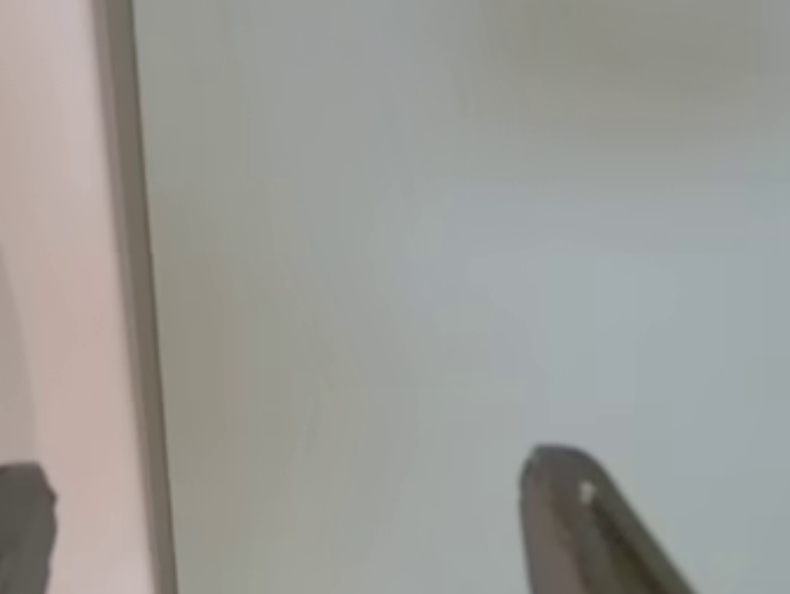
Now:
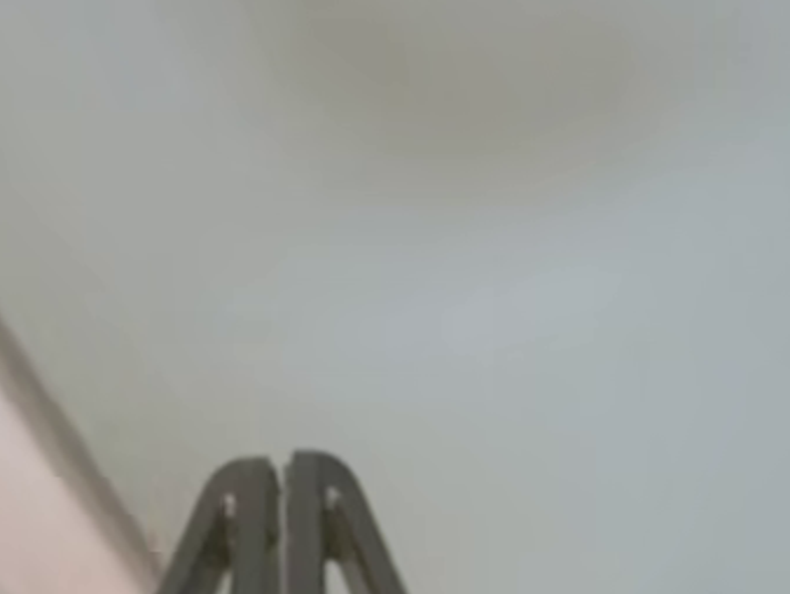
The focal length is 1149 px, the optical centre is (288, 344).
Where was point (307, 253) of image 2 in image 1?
[407, 124]
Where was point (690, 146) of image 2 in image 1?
[742, 180]
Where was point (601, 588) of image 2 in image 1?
[490, 511]
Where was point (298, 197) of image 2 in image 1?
[424, 74]
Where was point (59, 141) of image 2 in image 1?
out of view
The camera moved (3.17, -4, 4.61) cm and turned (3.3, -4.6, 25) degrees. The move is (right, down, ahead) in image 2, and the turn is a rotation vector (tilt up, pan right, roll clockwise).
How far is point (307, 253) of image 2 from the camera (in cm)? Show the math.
In image 1: (407, 124)
Lens distortion: small
Corrected for the turn = (407, 124) rotated by (-3.3, 4.6, -25) degrees = (406, 139)
Disparity in y = 139 - 253 = -114 px
Pixels from centre = 139 - 344 = -205 px
Depth = (focal length * move down - pixels from centre * move ahead) / disparity = (1149 * (-4) - (-205) * 4.61) / (-114) = (-4596 - (-945.05)) / (-114) = -3650.95 / (-114) = 32.0 cm
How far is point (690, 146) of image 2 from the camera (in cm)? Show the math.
In image 1: (742, 180)
Lens distortion: small
Corrected for the turn = (742, 180) rotated by (-3.3, 4.6, -25) degrees = (742, 41)
Disparity in y = 41 - 146 = -105 px
Pixels from centre = 41 - 344 = -303 px
Depth = (focal length * move down - pixels from centre * move ahead) / disparity = (1149 * (-4) - (-303) * 4.61) / (-105) = (-4596 - (-1396.83)) / (-105) = -3199.17 / (-105) = 30.5 cm
